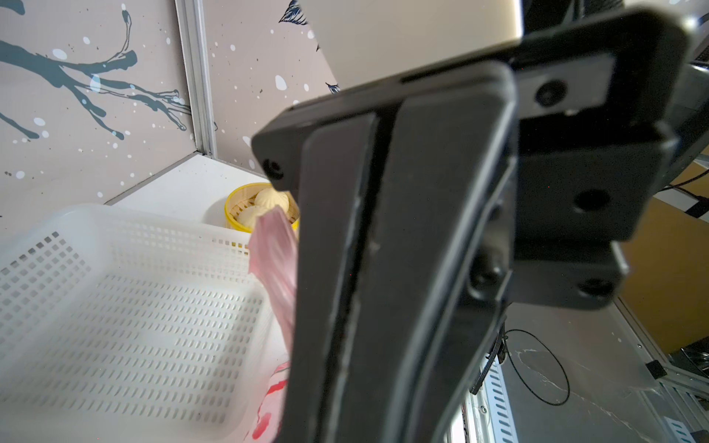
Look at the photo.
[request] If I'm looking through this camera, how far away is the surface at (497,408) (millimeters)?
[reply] It's about 415 millimeters away.
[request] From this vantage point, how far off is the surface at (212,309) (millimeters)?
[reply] About 408 millimeters.
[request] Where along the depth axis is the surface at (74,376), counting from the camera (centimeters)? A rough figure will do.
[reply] The depth is 31 centimeters.
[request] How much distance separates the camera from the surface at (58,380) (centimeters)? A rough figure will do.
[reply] It's 31 centimeters away.
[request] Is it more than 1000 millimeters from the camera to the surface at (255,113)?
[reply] No.
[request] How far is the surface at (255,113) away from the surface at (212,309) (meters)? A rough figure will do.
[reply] 0.51 meters or so.
